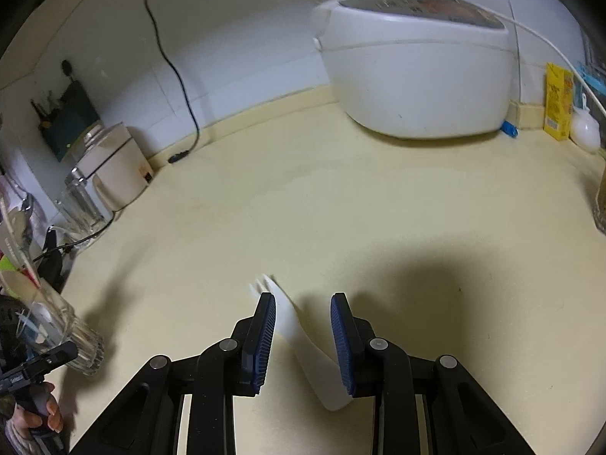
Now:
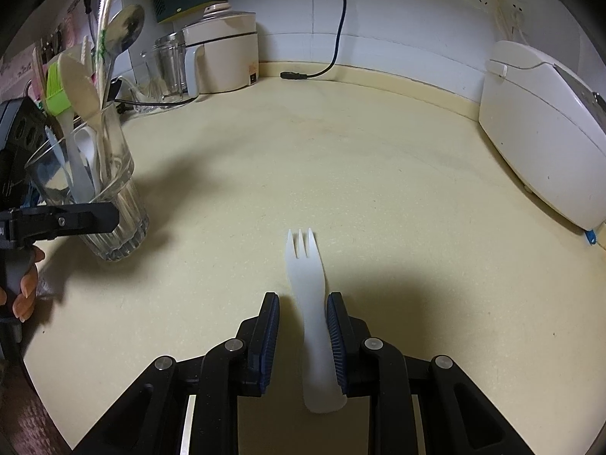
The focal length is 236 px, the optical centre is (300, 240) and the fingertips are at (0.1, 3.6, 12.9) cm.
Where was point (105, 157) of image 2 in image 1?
[56, 312]
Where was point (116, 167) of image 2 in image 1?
[66, 314]
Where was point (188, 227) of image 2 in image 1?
[122, 335]
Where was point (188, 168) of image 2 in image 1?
[115, 290]
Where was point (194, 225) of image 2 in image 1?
[125, 332]
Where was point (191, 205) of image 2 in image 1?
[122, 318]
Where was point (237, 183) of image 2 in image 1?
[141, 290]
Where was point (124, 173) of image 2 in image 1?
[70, 318]
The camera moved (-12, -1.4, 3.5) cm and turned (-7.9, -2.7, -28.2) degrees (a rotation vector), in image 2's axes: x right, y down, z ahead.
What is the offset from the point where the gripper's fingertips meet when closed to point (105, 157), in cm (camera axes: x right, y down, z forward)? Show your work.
Same point in image 1: (56, 312)
Lens distortion: too large to triangulate
Depth ~ 11.7 cm
Right of the camera ~ -13.9 cm
Down from the camera ~ -5.9 cm
From the fingertips = (right, down, depth) - fingertips = (-13.9, -5.9, 11.7) - (0.1, 3.6, 12.9) = (-14.0, -9.5, -1.2) cm
Is that point where the fingertips would close? no
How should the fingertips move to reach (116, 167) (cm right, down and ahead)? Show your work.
Same point in image 1: (66, 314)
Lens distortion: too large to triangulate
Depth ~ 12.5 cm
Right of the camera ~ -13.2 cm
Down from the camera ~ -5.3 cm
From the fingertips = (right, down, depth) - fingertips = (-13.2, -5.3, 12.5) - (0.1, 3.6, 12.9) = (-13.3, -8.9, -0.4) cm
Is that point where the fingertips would close? no
